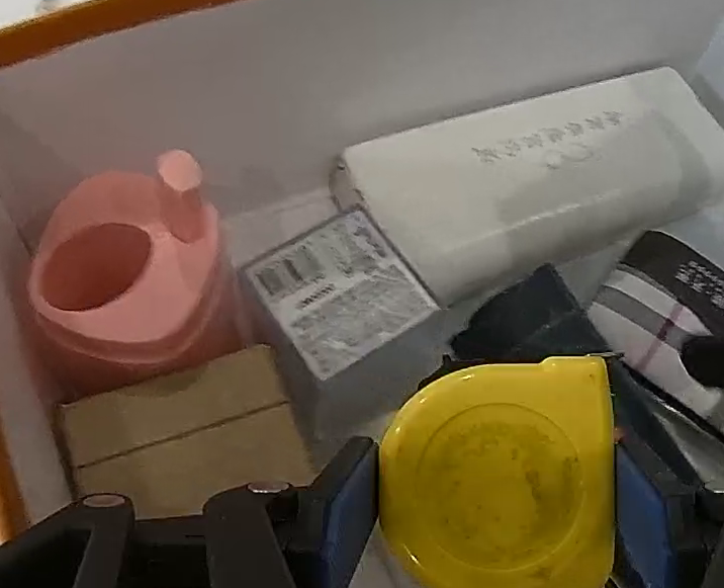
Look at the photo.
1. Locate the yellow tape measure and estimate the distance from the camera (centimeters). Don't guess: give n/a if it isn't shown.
column 501, row 484, 14.2 cm
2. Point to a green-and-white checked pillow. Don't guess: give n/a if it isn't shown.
n/a
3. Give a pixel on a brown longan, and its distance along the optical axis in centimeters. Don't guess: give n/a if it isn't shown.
n/a
